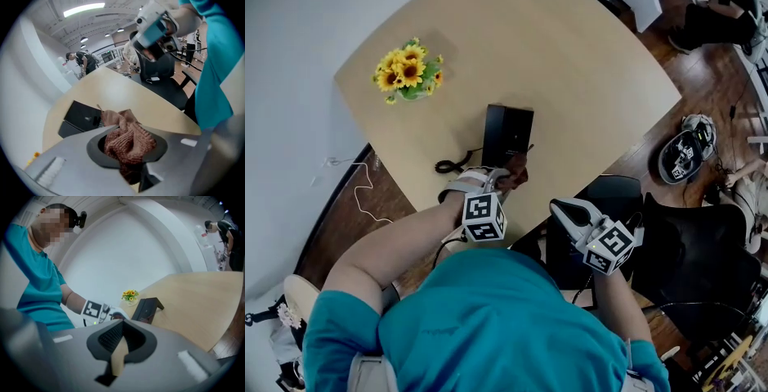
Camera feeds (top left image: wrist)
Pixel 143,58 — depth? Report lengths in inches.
Maybe 21.2 in.
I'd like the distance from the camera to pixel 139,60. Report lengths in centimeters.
Pixel 139,60 sits about 57.0 cm away.
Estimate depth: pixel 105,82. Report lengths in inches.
13.4 in, roughly.
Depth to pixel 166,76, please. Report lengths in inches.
Looks like 23.9 in.
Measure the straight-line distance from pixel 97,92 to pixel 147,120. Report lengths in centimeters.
It comes to 27.9 cm.
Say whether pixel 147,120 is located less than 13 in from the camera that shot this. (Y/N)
Y
